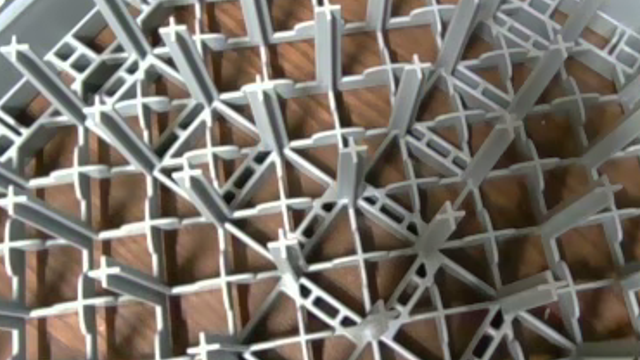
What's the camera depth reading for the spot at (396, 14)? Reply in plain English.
I'd say 0.38 m.

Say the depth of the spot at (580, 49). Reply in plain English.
It's about 0.36 m away.

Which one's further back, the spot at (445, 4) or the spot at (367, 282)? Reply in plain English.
That would be the spot at (445, 4).

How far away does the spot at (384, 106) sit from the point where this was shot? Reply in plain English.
Depth: 0.36 m.

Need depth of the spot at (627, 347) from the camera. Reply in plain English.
Somewhere near 0.29 m.

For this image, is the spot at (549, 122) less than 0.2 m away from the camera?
no

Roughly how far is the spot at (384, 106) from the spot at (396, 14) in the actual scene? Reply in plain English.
Roughly 0.07 m.

